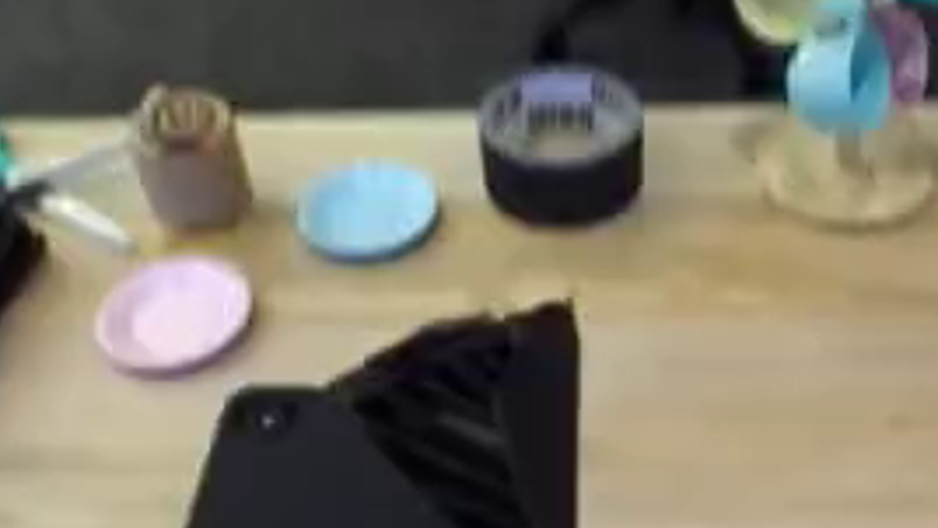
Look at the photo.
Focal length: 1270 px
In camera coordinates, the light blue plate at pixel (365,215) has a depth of 73cm.
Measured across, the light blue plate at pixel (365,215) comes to 8cm.
